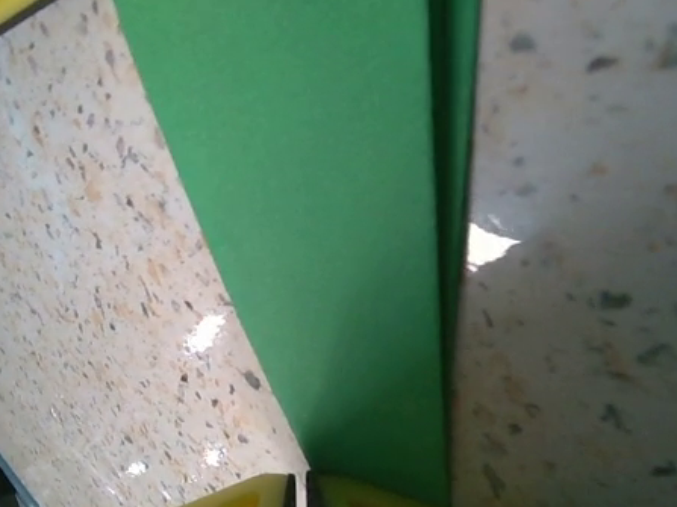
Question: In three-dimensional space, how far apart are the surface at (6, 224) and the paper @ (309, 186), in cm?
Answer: 11.9 cm

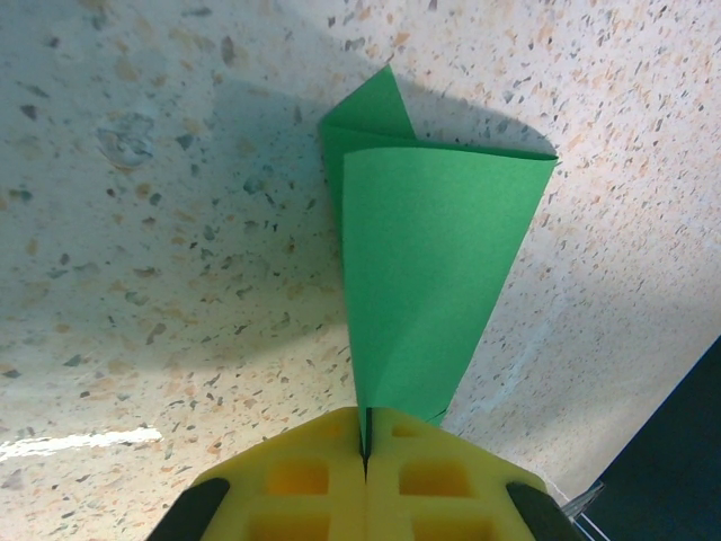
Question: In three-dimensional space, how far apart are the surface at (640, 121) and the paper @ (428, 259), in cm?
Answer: 9.3 cm

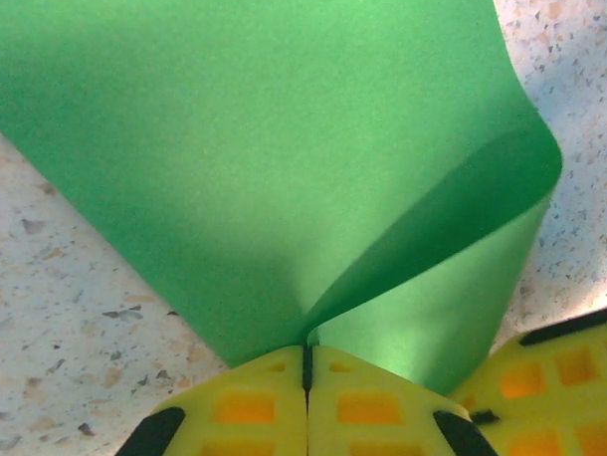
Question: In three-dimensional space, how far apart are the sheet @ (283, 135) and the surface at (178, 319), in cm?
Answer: 4.3 cm

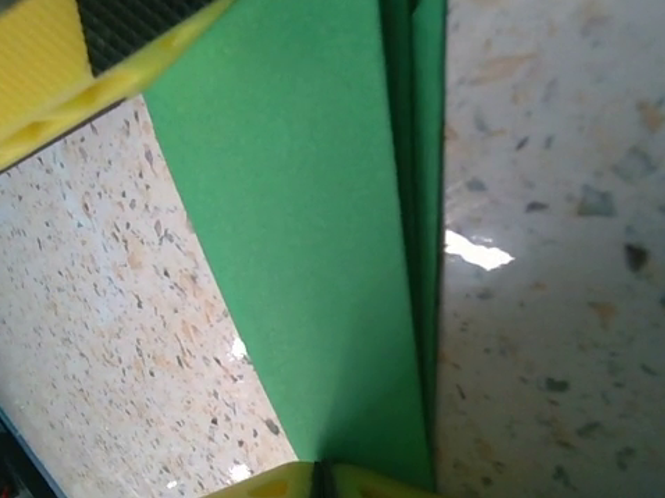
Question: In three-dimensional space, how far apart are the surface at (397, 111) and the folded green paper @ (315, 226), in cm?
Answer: 2.0 cm

